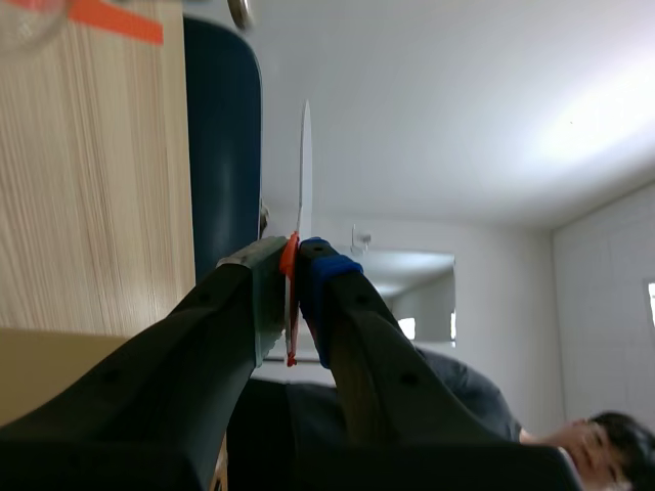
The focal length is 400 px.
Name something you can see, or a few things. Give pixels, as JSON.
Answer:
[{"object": "paddle", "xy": [305, 165]}]

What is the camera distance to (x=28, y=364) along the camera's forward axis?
183mm

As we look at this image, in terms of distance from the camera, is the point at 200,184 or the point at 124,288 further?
the point at 200,184

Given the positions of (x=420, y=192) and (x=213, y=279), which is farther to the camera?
(x=420, y=192)

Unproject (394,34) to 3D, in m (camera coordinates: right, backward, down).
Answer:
(0.190, -1.241, -0.653)

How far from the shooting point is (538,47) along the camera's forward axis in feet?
4.116

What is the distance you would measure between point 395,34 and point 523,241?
6.813 feet

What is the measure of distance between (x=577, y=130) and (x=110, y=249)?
186.9 centimetres

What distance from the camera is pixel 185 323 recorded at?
0.077m

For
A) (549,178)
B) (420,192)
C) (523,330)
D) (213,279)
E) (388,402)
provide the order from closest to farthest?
(388,402), (213,279), (549,178), (420,192), (523,330)

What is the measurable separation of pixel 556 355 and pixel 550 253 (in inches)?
27.71

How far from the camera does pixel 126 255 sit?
1.169ft

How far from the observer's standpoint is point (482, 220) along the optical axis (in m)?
2.758

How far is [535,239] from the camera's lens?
111.93 inches

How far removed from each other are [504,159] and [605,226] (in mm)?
919

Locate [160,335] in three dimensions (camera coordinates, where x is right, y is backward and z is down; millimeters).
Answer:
(-32, -73, 17)

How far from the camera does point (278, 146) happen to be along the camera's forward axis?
198.9 centimetres

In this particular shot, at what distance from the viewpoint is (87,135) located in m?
0.283
